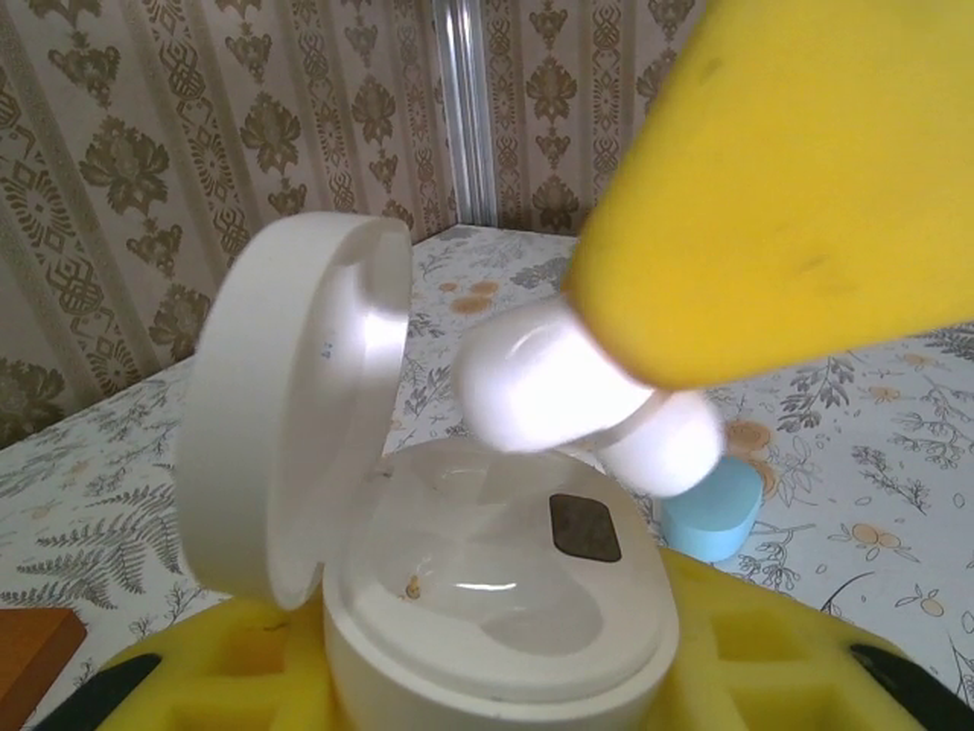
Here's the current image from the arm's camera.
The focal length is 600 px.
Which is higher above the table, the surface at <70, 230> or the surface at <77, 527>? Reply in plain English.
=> It's the surface at <70, 230>.
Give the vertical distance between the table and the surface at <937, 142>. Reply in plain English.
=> It's 8.6 inches up.
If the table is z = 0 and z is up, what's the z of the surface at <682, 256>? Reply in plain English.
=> It's 8.3 inches up.
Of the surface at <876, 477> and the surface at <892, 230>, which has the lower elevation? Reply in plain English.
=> It's the surface at <876, 477>.
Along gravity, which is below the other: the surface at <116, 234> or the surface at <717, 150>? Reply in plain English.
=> It's the surface at <116, 234>.
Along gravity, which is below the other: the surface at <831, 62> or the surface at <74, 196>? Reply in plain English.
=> It's the surface at <74, 196>.
